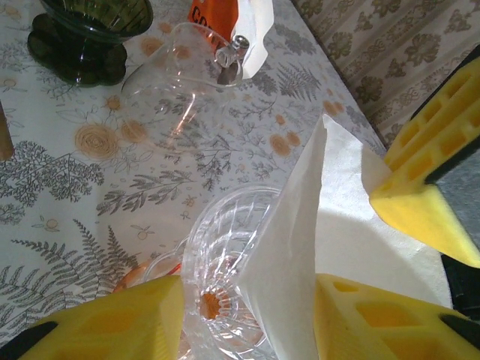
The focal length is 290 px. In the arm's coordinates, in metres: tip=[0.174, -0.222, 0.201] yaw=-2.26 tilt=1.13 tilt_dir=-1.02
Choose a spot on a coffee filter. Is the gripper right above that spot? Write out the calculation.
Coffee filter: at (293, 240)
Spot straight below the gripper: (111, 335)
Gap right in the image ≈ 0.009 m
Gap up in the image ≈ 0.013 m
Image right, in the arm's axes = (cos(yaw), sin(yaw)) = (cos(-2.26), sin(-2.26)) = (-0.636, -0.772)
Image up, in the arm's axes = (-sin(yaw), cos(yaw)) = (0.772, -0.636)
Move = gap right × image right + gap up × image up = 0.009 × (-0.636, -0.772) + 0.013 × (0.772, -0.636) = (0.004, -0.015) m
New position = tip + move = (0.174, -0.222) + (0.004, -0.015) = (0.178, -0.237) m
Distance to move = √(0.004² + (-0.015)²) = 0.016 m
Lined up (within 0.02 m)? 0.016 < 0.02, so yes
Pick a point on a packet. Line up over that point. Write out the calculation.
Packet: at (224, 18)
Spot straight below the gripper: (111, 335)
Gap right in the image ≈ 0.045 m
Gap up in the image ≈ 0.387 m
Image right, in the arm's axes = (cos(yaw), sin(yaw)) = (cos(-2.26), sin(-2.26)) = (-0.636, -0.772)
Image up, in the arm's axes = (-sin(yaw), cos(yaw)) = (0.772, -0.636)
Move = gap right × image right + gap up × image up = 0.045 × (-0.636, -0.772) + 0.387 × (0.772, -0.636) = (0.270, -0.281) m
New position = tip + move = (0.174, -0.222) + (0.270, -0.281) = (0.444, -0.503) m
Distance to move = √(0.270² + (-0.281)²) = 0.390 m
Lined up to begin with (within 0.02 m)? 0.390 ≥ 0.02, so no
